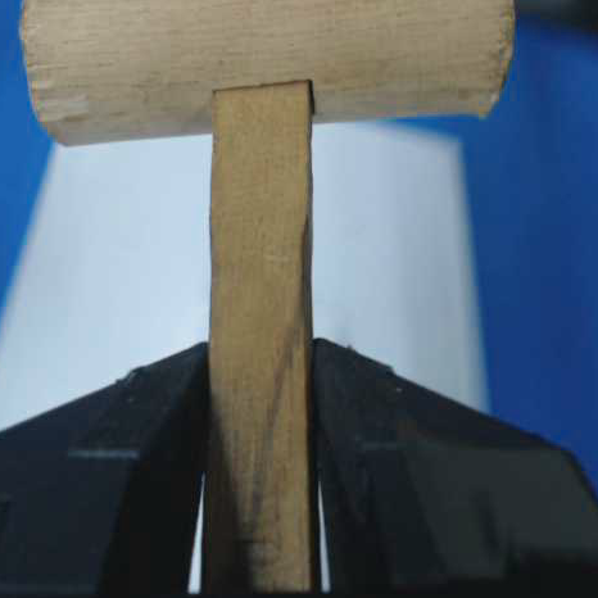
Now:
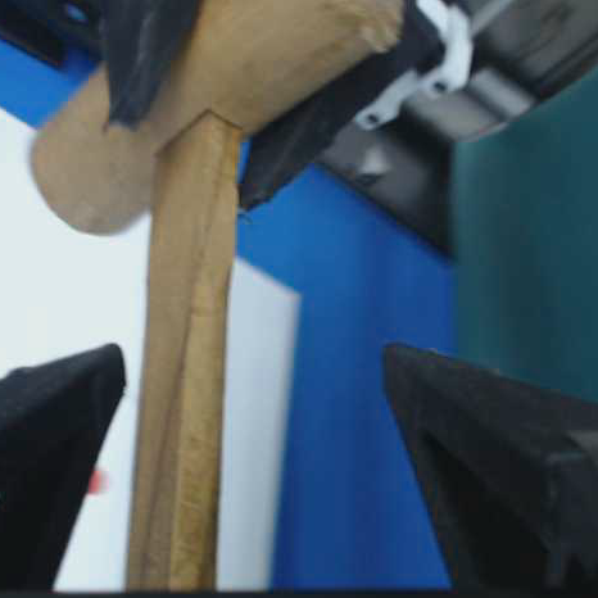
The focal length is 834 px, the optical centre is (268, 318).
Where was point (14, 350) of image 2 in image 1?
[145, 308]
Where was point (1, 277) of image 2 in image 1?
[113, 241]
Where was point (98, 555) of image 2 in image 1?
hidden
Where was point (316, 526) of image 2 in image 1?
[518, 402]
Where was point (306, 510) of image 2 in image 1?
[501, 388]
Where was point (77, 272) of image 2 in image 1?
[188, 215]
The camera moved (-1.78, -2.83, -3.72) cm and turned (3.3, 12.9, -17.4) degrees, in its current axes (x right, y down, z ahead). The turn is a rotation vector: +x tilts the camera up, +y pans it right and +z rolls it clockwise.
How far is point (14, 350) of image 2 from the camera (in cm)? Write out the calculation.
Same point in image 1: (145, 308)
Lens distortion: small
Corrected for the turn = (145, 308) rotated by (-3.3, -12.9, 17.4) degrees = (-52, 288)
Shift in x = -52 - 14 = -66 px
Pixels from centre = -52 - 268 = -320 px
Depth = (focal length * move right - pixels from centre * move ahead) / shift = (834 * (-1.78) - (-320) * (-3.72)) / (-66) = (-1484.52 - 1190.4) / (-66) = -2674.92 / (-66) = 40.5 cm
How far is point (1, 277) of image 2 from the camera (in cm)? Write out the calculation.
Same point in image 1: (113, 241)
Lens distortion: small
Corrected for the turn = (113, 241) rotated by (-3.3, -12.9, 17.4) degrees = (-63, 210)
Shift in y = 210 - 277 = -67 px
Pixels from centre = 210 - 318 = -108 px
Depth = (focal length * move down - pixels from centre * move ahead) / shift = (834 * (-2.83) - (-108) * (-3.72)) / (-67) = (-2360.22 - 401.76) / (-67) = -2761.98 / (-67) = 41.2 cm
